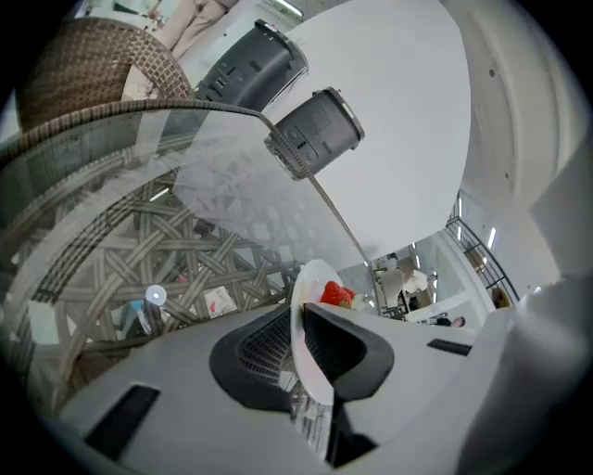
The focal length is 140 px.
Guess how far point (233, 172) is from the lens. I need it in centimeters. It's roughly 13.6 centimeters from the lens.
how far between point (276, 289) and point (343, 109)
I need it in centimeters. Approximately 120.9 centimeters.
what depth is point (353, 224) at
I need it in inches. Around 86.7 inches.
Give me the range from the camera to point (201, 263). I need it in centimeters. Its depth is about 8.0 centimeters.
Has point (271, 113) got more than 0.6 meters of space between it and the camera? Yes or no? Yes.
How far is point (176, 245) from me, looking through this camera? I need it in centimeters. Close to 7.1 centimeters.
